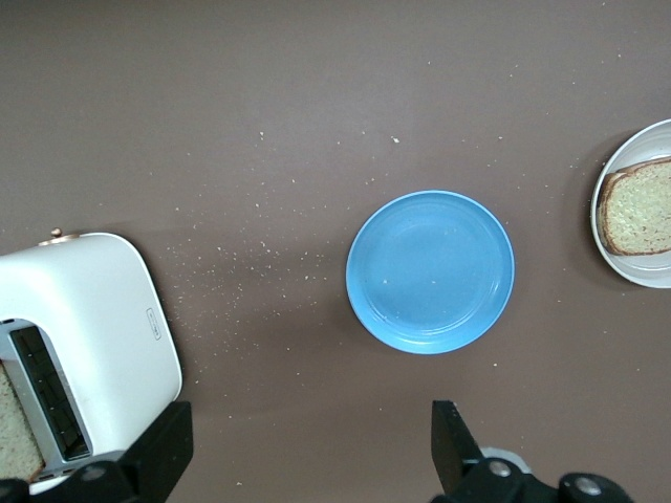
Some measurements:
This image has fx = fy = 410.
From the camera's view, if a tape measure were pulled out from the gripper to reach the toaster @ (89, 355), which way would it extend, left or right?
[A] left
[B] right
[A]
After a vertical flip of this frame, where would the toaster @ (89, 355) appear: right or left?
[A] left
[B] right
[A]
